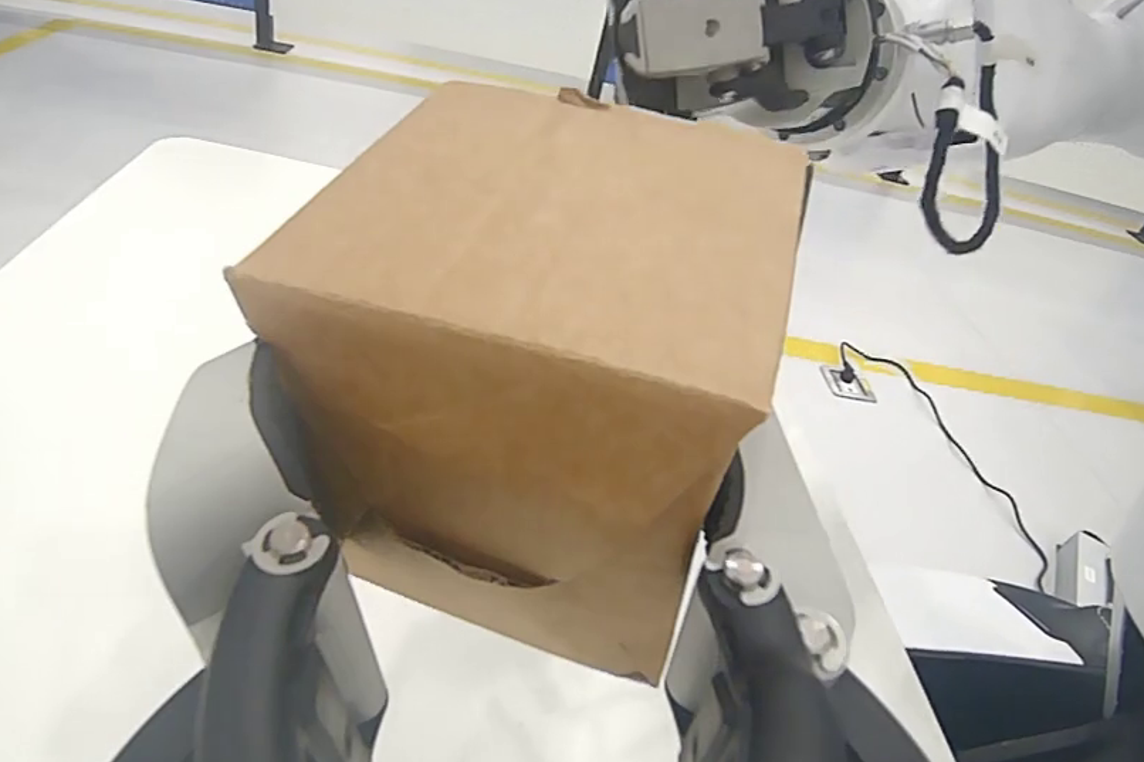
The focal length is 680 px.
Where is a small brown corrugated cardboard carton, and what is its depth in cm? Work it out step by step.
Position in the image: (525, 322)
Endpoints: (266, 241), (747, 429)
Size in pixels = sqrt((747 - 266)^2 + (429 - 241)^2) = 516 px
Physical size: about 7.3 cm
Depth = focal length * physical size / size in pixels = 680 * 7.3 / 516 = 9.6 cm
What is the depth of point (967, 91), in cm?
26.3
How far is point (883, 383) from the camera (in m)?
1.774
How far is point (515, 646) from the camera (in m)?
0.331
